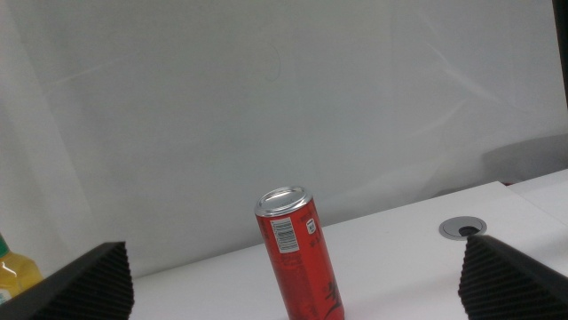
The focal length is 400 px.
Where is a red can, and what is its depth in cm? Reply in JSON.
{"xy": [301, 259], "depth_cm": 34.7}
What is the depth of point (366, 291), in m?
0.432
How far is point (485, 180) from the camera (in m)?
0.640
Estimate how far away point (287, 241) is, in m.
0.342
